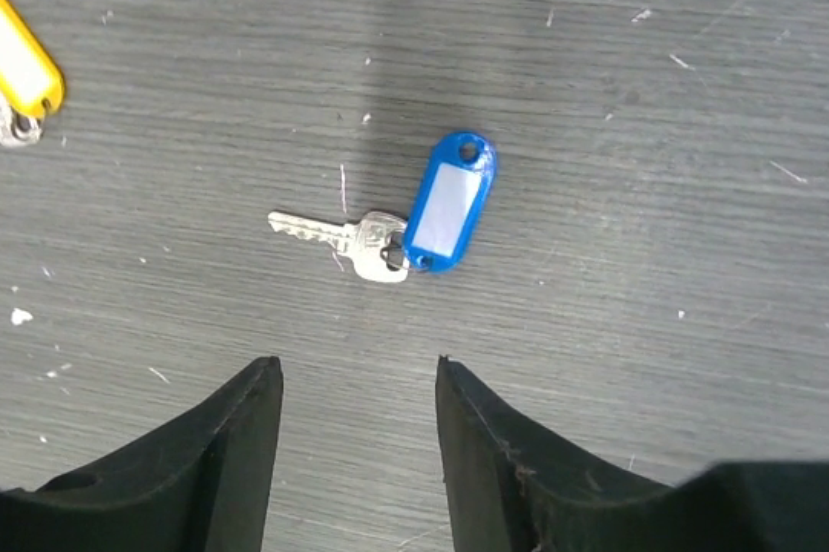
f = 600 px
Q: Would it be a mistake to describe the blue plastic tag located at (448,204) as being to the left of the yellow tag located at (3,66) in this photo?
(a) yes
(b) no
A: a
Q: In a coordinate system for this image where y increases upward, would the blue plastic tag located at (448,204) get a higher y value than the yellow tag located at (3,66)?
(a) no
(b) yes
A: a
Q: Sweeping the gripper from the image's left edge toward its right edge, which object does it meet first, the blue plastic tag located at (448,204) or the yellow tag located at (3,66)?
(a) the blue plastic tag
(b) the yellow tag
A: b
